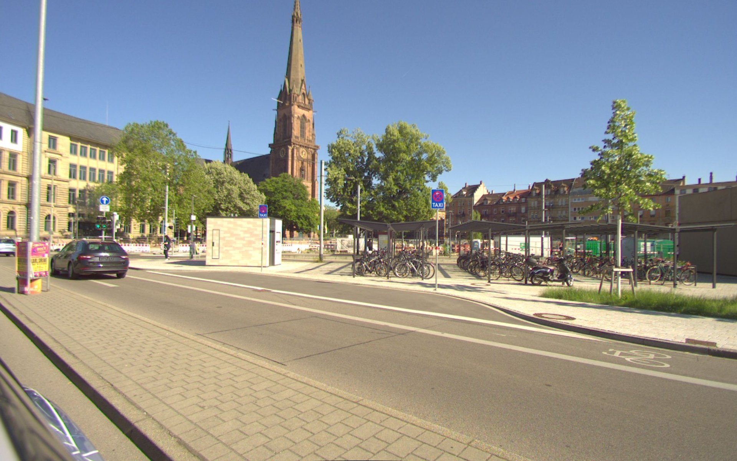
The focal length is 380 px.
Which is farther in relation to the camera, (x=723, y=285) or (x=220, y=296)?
(x=723, y=285)

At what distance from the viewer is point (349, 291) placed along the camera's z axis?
12259 millimetres

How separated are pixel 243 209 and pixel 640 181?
6793cm

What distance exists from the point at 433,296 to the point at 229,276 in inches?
389

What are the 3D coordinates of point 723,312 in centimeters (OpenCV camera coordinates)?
(847, 190, 900)

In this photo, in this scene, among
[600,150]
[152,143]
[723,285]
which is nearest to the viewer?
[600,150]

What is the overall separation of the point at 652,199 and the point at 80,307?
14359mm

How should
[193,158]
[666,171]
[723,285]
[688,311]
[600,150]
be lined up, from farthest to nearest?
[193,158], [723,285], [600,150], [666,171], [688,311]

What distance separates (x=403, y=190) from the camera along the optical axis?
5977cm

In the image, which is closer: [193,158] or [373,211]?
[373,211]

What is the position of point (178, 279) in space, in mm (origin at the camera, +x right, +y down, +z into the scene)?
(-7757, 2043, 16147)

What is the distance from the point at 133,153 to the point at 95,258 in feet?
180

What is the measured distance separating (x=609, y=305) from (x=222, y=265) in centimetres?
1911

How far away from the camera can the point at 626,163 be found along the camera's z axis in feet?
36.5

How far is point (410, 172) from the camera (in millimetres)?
58970

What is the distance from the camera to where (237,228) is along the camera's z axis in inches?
879

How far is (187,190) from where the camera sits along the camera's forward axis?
6634cm

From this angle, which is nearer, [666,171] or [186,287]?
[666,171]

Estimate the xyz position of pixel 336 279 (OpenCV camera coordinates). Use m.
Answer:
(-1.11, 2.05, 15.98)

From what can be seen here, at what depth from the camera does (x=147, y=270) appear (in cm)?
1968

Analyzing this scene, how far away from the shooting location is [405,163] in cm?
6185

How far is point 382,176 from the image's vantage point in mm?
66554

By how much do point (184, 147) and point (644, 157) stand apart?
221ft
